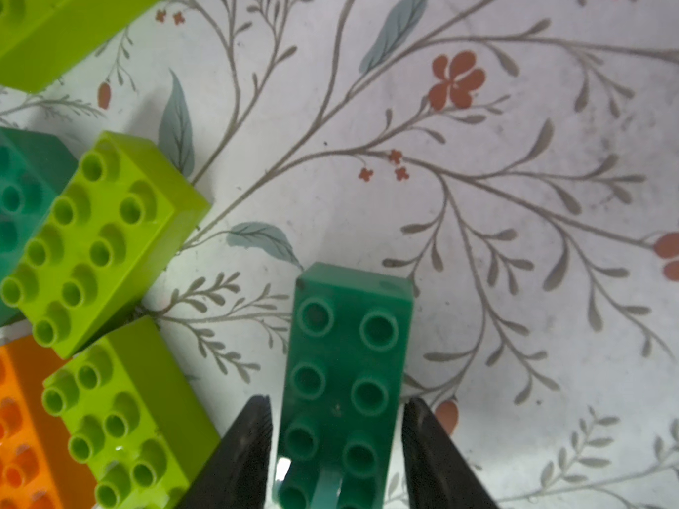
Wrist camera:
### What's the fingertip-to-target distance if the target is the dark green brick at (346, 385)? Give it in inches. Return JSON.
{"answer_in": 0.6}

